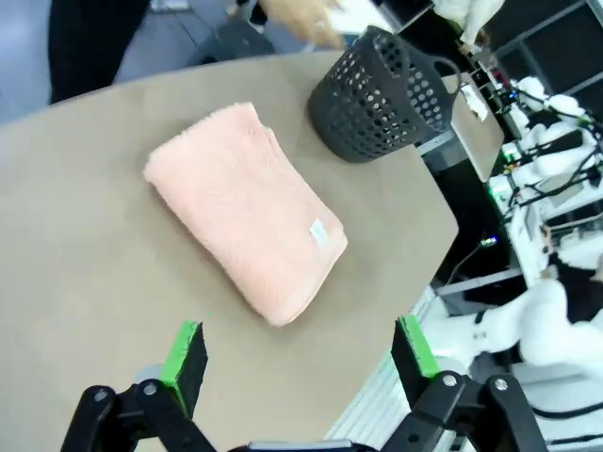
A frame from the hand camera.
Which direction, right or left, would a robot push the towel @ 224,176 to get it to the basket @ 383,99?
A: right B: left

A

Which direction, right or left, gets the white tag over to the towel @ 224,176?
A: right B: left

B

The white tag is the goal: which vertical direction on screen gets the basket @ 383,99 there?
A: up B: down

B

